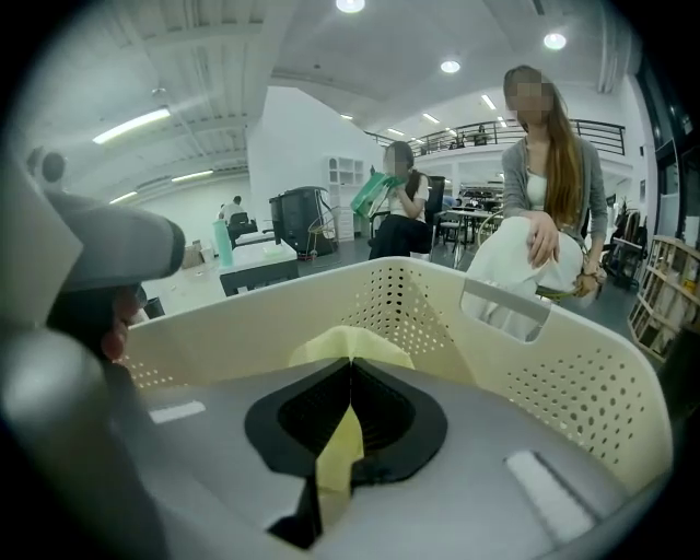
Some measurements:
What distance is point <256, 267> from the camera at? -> It's 28.7 inches away.
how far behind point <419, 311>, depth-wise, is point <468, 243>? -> Estimated 104.6 inches.
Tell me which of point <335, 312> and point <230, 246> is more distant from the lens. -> Point <230, 246> is the farther one.
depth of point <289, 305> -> The depth is 5.6 inches.
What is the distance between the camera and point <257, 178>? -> About 92.4 inches from the camera.
